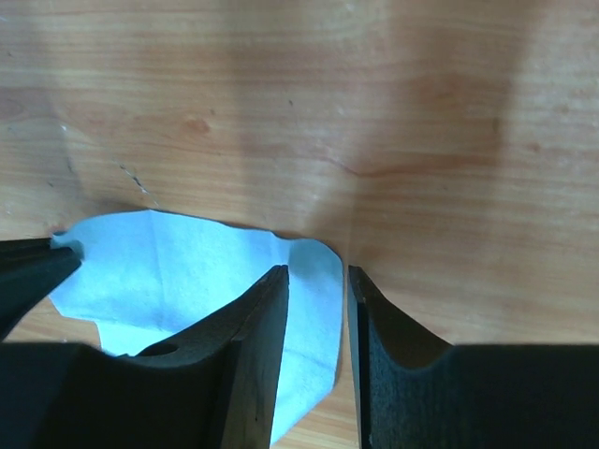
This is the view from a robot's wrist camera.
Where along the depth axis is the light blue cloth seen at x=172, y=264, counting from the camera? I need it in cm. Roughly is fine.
approximately 18 cm
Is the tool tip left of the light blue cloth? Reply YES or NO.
NO
